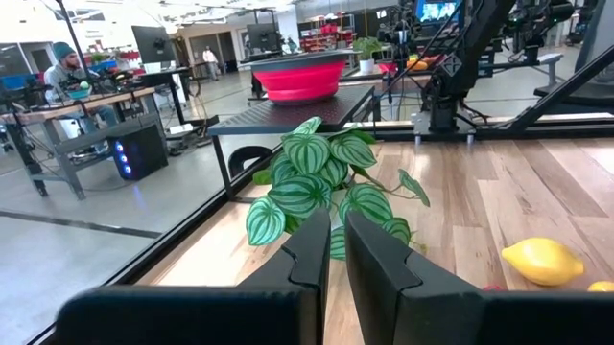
Operator check: the lemon at [542, 261] left or right of TCP?
I'd say right.

The lemon at [542, 261]: how far in front of the fingers, along the direction the hand points?
Around 5.7 inches forward.

how far is the lemon at [542, 261] off the gripper line vertically in the hand cam
You need 4.6 inches down.

